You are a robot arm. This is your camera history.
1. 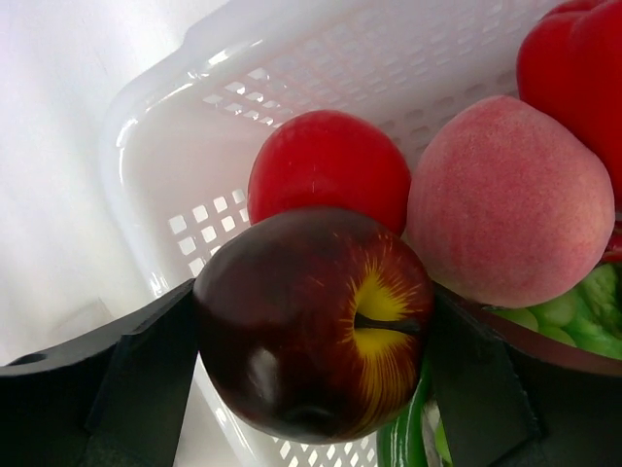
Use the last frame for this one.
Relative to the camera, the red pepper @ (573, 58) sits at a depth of 5 inches.
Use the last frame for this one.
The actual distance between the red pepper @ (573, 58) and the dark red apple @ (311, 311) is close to 5 inches.
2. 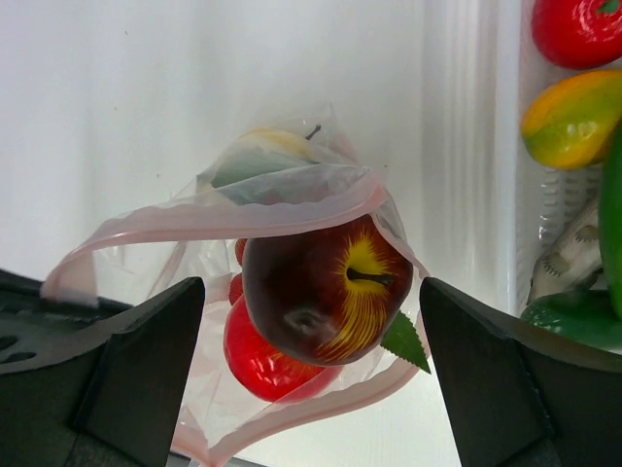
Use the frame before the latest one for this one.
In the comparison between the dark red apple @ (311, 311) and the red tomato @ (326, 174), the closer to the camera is the dark red apple.
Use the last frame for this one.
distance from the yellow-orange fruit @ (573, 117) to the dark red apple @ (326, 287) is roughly 9 inches
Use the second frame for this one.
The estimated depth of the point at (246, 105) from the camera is 17 inches.
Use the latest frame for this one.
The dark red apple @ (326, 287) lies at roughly 6 inches from the camera.
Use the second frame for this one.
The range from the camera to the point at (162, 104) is 18 inches.
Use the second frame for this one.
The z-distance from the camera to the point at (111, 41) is 19 inches.
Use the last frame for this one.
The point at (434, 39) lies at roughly 14 inches from the camera.
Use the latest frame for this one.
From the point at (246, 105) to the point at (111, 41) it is 8 inches.
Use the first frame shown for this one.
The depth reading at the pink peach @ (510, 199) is 5 inches.
